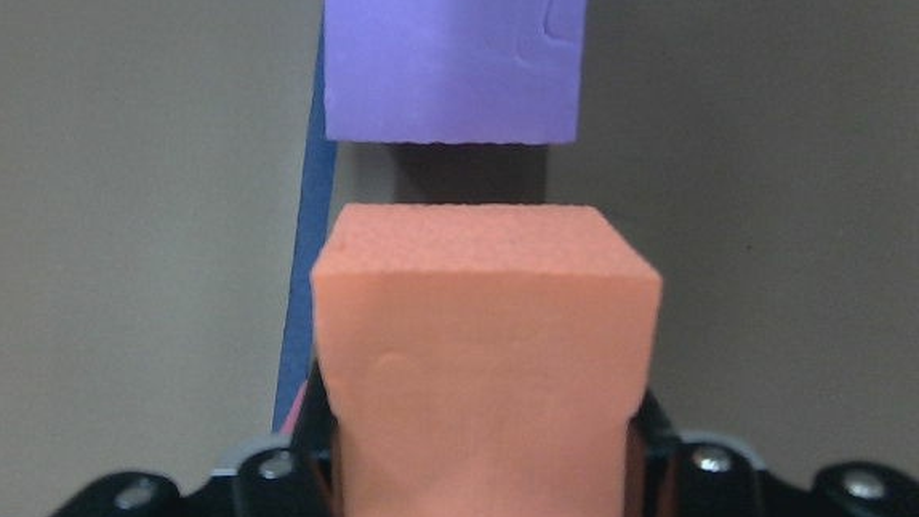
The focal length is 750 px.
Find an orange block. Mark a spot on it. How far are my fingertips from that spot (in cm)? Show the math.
Where the fingertips would meet: at (473, 395), depth: about 15.9 cm
Orange block: at (482, 332), depth: about 12.2 cm
Ahead = object depth - fingertip depth = 12.2 - 15.9 = -3.7 cm
Right of the fingertips: about -0.1 cm
Down from the fingertips: about -1.9 cm
Distance = sqrt(ahead^2 + right^2 + down^2) = sqrt((-3.7)^2 + (-0.1)^2 + (-1.9)^2) = 4.2 cm
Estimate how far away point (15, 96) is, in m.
0.238
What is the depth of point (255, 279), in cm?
24.5
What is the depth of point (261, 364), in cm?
25.1
